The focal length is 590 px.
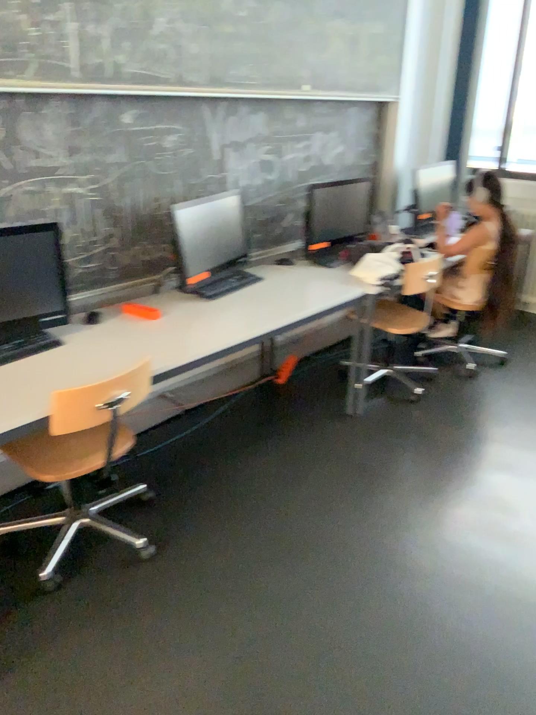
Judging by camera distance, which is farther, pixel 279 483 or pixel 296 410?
pixel 296 410

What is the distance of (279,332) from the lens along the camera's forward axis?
8.44 feet

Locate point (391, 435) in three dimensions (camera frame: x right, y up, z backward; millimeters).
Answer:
(647, -449, -3098)

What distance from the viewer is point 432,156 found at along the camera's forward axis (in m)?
4.48

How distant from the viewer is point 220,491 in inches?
103

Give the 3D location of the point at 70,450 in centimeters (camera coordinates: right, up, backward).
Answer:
(-70, -36, -212)

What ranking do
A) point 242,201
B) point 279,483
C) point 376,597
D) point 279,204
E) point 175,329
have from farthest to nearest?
1. point 279,204
2. point 242,201
3. point 279,483
4. point 175,329
5. point 376,597

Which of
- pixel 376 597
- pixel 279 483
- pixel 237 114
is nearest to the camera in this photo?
pixel 376 597

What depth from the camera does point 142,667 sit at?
1790 millimetres

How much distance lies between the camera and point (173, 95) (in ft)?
8.61

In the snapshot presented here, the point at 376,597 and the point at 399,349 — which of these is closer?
the point at 376,597

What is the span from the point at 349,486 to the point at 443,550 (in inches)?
20.6

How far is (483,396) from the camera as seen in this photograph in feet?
11.5

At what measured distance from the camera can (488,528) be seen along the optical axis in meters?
2.43

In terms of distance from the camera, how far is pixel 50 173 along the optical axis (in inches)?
94.3

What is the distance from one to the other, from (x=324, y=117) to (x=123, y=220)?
60.1 inches

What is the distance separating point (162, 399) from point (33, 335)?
1.24 m

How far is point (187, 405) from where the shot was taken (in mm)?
3359

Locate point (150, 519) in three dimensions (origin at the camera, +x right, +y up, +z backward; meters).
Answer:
(-0.47, -0.69, -2.42)

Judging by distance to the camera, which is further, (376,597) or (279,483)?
(279,483)

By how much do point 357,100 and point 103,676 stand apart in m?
3.32

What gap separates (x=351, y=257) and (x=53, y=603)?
2.29 meters

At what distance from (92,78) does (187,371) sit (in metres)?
1.20
